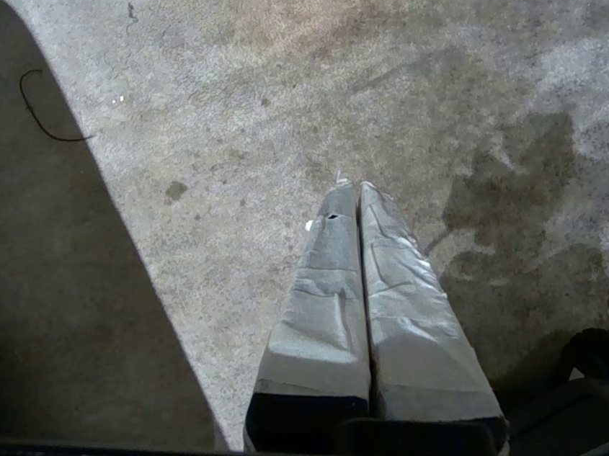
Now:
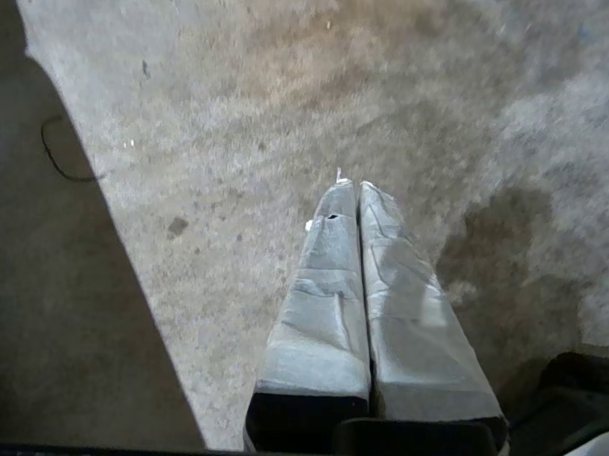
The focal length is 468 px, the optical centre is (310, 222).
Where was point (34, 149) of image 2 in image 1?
[14, 106]
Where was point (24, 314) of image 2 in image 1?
[19, 283]
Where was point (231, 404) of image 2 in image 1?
[238, 374]
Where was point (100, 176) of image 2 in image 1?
[89, 136]
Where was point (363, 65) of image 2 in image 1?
[381, 6]
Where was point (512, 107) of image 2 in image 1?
[551, 54]
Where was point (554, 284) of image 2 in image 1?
[585, 253]
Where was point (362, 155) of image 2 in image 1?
[377, 110]
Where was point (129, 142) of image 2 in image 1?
[118, 97]
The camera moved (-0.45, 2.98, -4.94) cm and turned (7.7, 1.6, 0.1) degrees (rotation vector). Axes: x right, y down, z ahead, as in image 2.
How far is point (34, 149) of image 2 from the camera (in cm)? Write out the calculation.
Same point in image 1: (14, 106)
Lens distortion: small
Corrected for the turn = (14, 106) rotated by (-7.7, -1.6, -0.1) degrees = (3, 170)
Shift in x = 3 - 34 = -31 px
Pixels from centre = 3 - 310 = -307 px
Depth = (focal length * move right - pixels from centre * move ahead) / shift = (468 * (-0.45) - (-307) * (-4.94)) / (-31) = (-210.6 - 1516.58) / (-31) = -1727.18 / (-31) = 55.7 cm
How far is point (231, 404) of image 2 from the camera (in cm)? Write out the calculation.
Same point in image 1: (238, 374)
Lens distortion: small
Corrected for the turn = (238, 374) rotated by (-7.7, -1.6, -0.1) degrees = (220, 448)
Shift in y = 448 - 404 = 44 px
Pixels from centre = 448 - 222 = 226 px
Depth = (focal length * move down - pixels from centre * move ahead) / shift = (468 * 2.98 - 226 * (-4.94)) / 44 = (1394.64 - (-1116.44)) / 44 = 2511.08 / 44 = 57.1 cm
